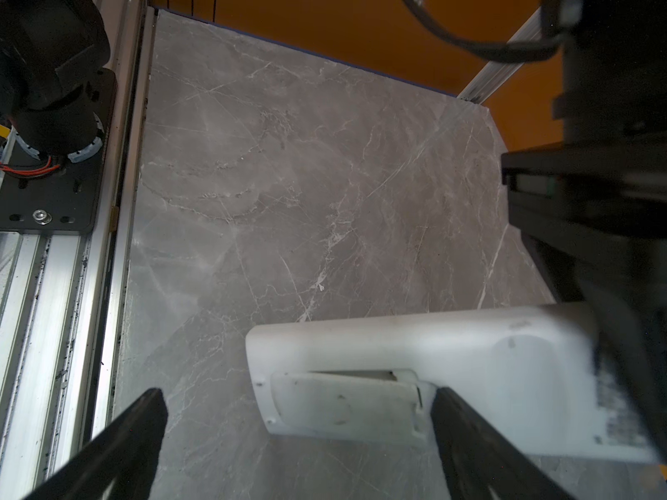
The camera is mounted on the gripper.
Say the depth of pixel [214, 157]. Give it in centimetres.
Approx. 32.8 cm.
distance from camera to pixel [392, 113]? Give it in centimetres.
Approx. 52.8 cm.
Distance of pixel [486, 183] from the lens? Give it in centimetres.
Approx. 57.5 cm.
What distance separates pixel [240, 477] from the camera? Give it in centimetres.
Approx. 23.0 cm.
